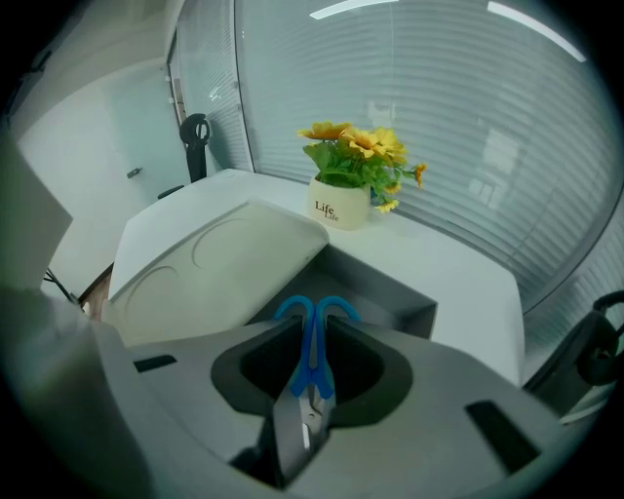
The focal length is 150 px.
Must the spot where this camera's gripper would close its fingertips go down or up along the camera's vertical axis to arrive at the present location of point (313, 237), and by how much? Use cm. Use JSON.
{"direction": "up", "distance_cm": 6.2}

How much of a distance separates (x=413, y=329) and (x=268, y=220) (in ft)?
0.627

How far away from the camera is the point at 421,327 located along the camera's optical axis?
10.2cm

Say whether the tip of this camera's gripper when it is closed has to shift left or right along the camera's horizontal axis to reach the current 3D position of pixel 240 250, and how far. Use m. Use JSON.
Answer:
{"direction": "left", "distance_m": 0.065}

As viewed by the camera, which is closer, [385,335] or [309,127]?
[385,335]

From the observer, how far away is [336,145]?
0.629ft

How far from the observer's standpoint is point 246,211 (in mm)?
184

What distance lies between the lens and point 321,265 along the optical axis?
0.591 ft

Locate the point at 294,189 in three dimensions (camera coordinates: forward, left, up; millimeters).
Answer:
(402, 52, 163)

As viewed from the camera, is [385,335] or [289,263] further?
[289,263]

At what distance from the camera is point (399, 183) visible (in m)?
0.228

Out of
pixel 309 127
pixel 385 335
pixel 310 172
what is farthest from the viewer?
pixel 310 172

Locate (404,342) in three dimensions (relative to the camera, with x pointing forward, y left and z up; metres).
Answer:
(0.062, -0.047, -0.050)

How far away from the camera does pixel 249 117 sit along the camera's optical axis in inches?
17.12

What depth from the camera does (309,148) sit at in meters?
0.195

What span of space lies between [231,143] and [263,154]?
0.267 metres

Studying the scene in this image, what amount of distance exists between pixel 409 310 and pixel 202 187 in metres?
0.767

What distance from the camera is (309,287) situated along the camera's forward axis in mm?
176

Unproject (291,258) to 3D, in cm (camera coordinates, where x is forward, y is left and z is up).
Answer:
(12.7, 1.9, -1.0)

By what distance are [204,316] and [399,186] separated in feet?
1.031

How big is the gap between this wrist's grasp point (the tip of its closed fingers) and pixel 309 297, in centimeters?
6.1

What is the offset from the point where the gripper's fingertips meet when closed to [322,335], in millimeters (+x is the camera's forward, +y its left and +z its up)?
(-5, -14, -14)

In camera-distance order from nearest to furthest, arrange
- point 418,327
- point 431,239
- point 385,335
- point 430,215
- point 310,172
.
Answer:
point 385,335 < point 418,327 < point 431,239 < point 430,215 < point 310,172

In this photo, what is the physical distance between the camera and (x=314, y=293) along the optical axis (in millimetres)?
170

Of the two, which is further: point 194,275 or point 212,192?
point 212,192

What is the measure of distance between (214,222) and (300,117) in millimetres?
382

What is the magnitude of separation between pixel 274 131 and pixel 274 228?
45.9cm
